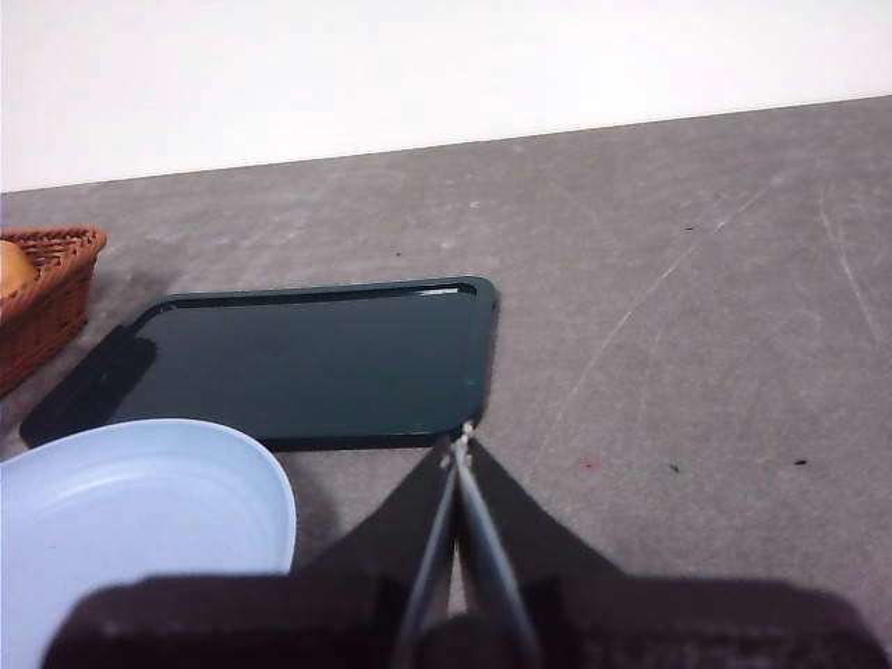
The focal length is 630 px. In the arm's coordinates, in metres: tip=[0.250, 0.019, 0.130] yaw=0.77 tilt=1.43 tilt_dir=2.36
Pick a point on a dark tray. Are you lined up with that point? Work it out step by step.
Dark tray: at (300, 363)
Where the gripper would land if lowered vertically: below the picture
Error right in the picture ≈ -0.108 m
Error up in the picture ≈ 0.226 m
Picture right, in the arm's axes = (cos(yaw), sin(yaw)) = (cos(0.77), sin(0.77)) = (0.718, 0.696)
Picture up, in the arm's axes = (-sin(yaw), cos(yaw)) = (-0.696, 0.718)
Move = error right × picture right + error up × picture up = -0.108 × (0.718, 0.696) + 0.226 × (-0.696, 0.718) = (-0.235, 0.087) m
Goal = tip + move = (0.250, 0.019) + (-0.235, 0.087) = (0.015, 0.106) m
Distance to move = √((-0.235)² + 0.087²) = 0.251 m
Lined up (within 0.02 m)? 0.251 ≥ 0.02, so no
